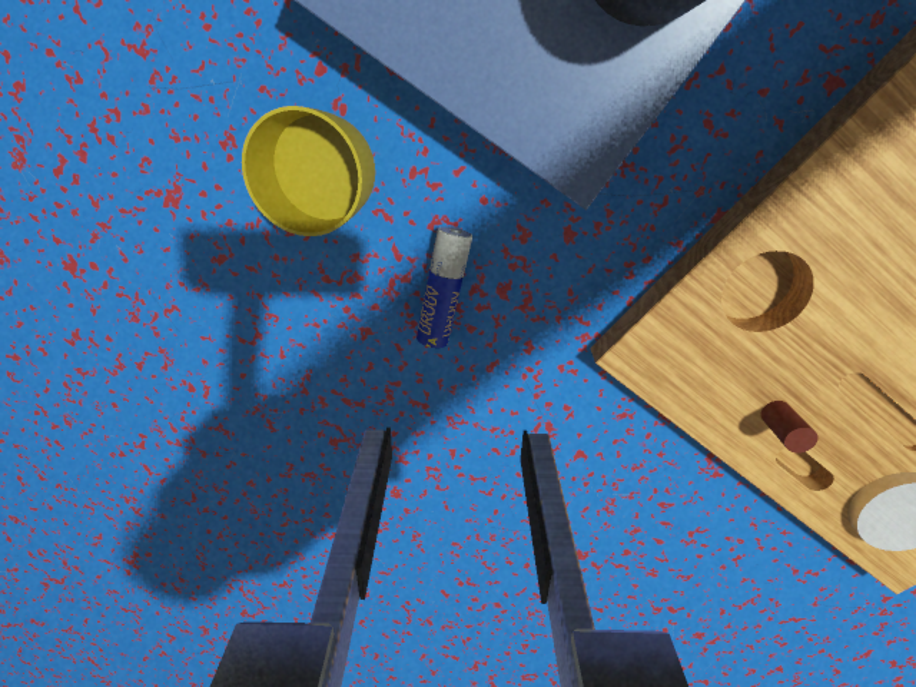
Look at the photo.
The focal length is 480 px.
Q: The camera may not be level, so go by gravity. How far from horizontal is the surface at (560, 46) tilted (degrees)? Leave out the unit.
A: 0
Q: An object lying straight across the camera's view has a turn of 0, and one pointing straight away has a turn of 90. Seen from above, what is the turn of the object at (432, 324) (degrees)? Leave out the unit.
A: 78
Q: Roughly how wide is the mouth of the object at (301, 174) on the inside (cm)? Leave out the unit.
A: 4.2
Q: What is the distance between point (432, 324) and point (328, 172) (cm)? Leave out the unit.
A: 7.4
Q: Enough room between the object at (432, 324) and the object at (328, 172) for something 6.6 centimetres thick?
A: no
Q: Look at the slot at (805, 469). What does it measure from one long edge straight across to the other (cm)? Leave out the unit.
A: 1.2
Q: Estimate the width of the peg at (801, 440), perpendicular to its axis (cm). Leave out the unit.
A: 1.2
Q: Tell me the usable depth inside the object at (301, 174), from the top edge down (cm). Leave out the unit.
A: 2.1
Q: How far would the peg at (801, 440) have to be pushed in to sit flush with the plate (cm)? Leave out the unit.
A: 2.0
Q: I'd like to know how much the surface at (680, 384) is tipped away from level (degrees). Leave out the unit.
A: 0
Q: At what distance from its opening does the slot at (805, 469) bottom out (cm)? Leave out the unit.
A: 1.0
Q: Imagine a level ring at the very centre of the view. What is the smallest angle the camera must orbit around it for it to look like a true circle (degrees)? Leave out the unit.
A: 25
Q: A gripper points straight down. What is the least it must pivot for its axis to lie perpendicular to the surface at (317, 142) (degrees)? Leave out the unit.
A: 0
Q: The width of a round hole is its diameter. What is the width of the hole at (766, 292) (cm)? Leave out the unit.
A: 3.2
